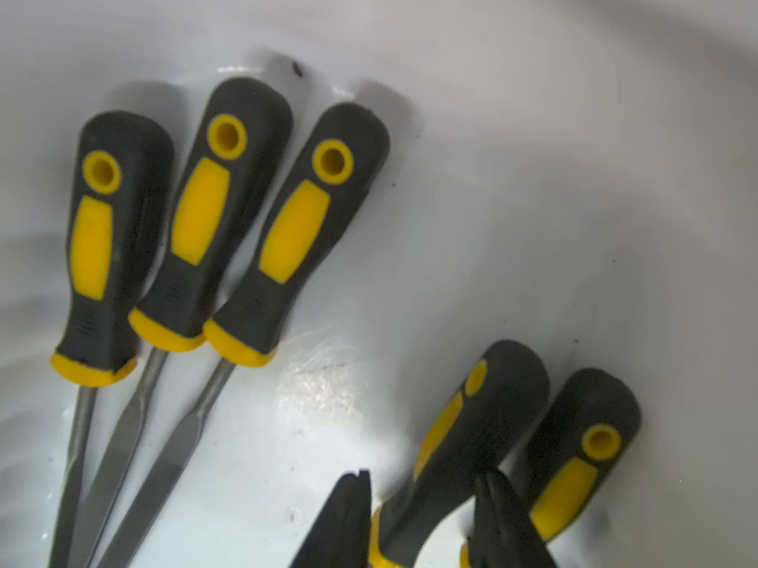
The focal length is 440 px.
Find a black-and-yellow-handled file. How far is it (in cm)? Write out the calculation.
Position in the image: (341, 157)
Edge pixels: (230, 362), (367, 110)
Apparent size = √((367 - 230)² + (362 - 110)²) = 287 px
Actual size ≈ 6.3 cm
Distance from the camera = focal length × actual size / apparent size = 440 × 6.3 / 287 = 9.7 cm
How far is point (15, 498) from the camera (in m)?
0.107
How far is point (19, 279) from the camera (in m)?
0.095
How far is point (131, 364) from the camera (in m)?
0.111
